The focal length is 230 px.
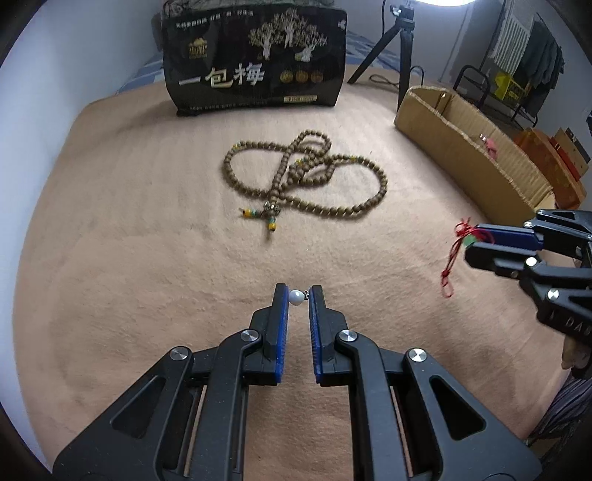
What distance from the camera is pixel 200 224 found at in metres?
0.175

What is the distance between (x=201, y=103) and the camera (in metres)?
0.251

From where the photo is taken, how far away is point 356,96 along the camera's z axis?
32.6 cm

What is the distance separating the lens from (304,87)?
0.851 feet

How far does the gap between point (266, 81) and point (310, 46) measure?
0.076m

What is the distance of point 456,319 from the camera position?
5.83 inches

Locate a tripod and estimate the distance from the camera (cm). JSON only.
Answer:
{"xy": [405, 54], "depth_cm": 24.7}

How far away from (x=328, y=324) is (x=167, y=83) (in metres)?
0.319

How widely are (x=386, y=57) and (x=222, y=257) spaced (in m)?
0.895

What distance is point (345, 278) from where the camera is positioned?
16.2cm

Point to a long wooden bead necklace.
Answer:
[306, 177]

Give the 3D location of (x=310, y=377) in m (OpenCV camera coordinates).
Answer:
(0.009, 0.093, 0.126)

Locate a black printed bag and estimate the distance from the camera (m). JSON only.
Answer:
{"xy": [255, 58], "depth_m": 0.222}

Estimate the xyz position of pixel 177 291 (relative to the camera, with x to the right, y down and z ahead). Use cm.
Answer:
(-8.6, 4.2, 14.6)

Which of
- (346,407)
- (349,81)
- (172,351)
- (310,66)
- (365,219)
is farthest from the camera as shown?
(349,81)

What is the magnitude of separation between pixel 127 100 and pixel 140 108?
80 millimetres

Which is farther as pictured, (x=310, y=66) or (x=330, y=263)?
(x=310, y=66)

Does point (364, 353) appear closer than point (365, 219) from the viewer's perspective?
Yes

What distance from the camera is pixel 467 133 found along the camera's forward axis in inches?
11.64

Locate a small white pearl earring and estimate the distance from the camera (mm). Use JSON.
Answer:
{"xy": [296, 296], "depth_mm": 145}

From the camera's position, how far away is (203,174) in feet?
0.666
